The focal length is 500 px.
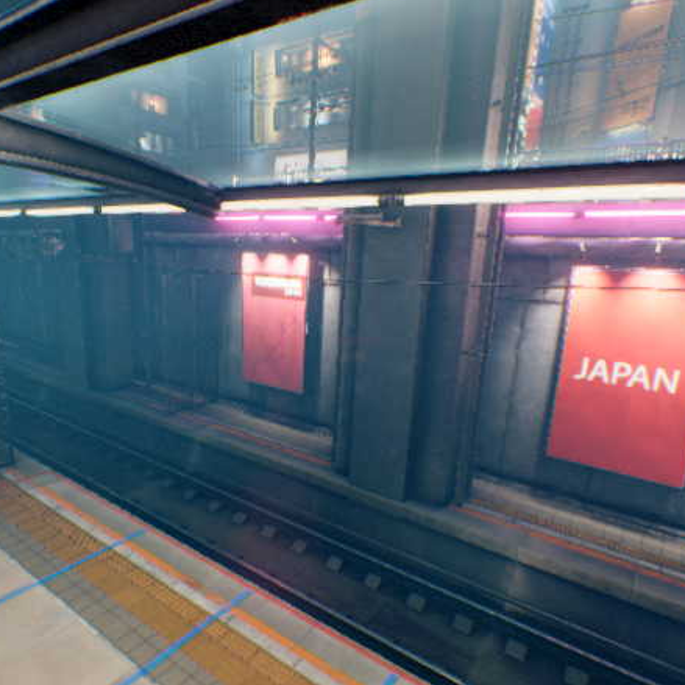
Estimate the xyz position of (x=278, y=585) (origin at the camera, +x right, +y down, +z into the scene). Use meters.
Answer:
(-1.37, 5.17, 10.18)

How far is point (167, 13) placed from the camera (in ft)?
5.91

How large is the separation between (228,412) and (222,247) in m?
5.98

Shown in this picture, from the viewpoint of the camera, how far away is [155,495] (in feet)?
45.6

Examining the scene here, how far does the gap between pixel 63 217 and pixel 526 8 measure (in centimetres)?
1624

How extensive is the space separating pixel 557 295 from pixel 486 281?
87.7 inches

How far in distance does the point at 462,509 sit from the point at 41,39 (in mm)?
12063

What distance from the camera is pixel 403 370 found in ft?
38.5

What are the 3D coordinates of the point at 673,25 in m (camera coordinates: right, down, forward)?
(11.55, -11.17, 20.19)

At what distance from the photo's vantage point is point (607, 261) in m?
11.9

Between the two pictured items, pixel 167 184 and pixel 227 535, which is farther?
pixel 227 535

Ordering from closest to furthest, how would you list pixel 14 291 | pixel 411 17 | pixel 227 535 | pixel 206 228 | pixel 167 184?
pixel 167 184
pixel 411 17
pixel 227 535
pixel 206 228
pixel 14 291

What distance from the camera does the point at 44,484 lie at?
11604 millimetres

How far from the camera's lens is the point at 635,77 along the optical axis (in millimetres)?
21438

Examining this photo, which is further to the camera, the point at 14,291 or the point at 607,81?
the point at 14,291

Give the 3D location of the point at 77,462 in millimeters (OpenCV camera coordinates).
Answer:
(-8890, 4022, 15516)

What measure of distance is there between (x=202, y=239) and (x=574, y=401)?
13.1 m

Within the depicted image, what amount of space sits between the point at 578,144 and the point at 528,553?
2315 centimetres

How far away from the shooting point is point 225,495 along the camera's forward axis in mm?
13691

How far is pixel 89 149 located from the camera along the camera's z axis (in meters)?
4.44

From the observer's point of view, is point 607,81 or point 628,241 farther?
point 607,81

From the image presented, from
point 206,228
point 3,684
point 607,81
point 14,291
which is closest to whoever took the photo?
point 3,684

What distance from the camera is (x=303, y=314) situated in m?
15.5
